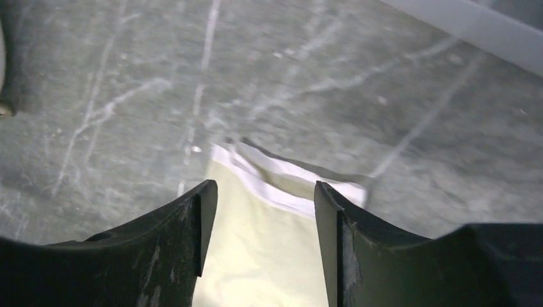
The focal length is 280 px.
How far away does the point at (270, 155) sit from the point where this was shot?

about 9.9 inches

Tell which is farther away: the point at (310, 123) or the point at (120, 126).

the point at (120, 126)

How far from the camera would you say the point at (373, 53) is?

about 8.2 inches

which one closer to camera, the point at (451, 218) or the point at (290, 295)?

the point at (451, 218)

How far away does the point at (394, 92) sit from the point where this was shot?

about 8.2 inches

